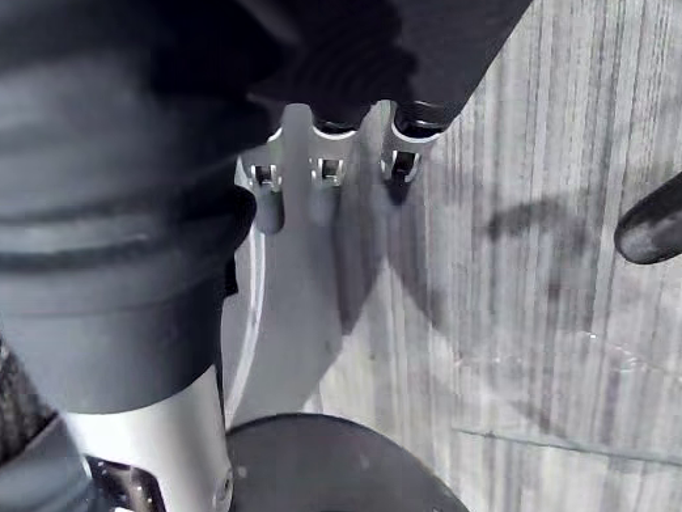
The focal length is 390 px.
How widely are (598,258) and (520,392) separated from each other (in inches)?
8.50

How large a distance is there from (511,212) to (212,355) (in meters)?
0.508

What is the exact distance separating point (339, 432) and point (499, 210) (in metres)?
0.341

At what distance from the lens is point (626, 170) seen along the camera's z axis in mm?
466

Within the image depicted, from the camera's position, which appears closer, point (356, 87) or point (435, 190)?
point (356, 87)

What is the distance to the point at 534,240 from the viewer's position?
51.6 centimetres

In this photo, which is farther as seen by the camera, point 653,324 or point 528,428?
point 528,428

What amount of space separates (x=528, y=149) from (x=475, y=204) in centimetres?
8.3

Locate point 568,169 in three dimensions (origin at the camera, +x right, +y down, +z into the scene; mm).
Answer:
(258, -98, 481)

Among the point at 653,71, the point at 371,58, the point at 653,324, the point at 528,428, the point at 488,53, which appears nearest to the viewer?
the point at 371,58

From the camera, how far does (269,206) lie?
0.180 metres

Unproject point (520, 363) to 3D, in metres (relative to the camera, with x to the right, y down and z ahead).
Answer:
(0.247, 0.150, 0.574)

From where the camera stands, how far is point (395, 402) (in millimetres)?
665

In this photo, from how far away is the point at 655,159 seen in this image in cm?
45.5

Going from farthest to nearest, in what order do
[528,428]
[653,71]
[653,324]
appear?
[528,428] > [653,324] > [653,71]

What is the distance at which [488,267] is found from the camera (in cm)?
54.4

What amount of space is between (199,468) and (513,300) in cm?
54.3

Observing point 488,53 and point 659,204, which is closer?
point 488,53

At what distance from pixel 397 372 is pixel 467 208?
0.932ft

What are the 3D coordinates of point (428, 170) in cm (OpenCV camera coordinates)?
(11.1, -10.9, 52.5)

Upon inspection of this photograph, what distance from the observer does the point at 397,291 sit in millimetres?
596

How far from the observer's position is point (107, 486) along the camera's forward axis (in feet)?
0.200

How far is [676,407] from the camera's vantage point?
52.8 centimetres
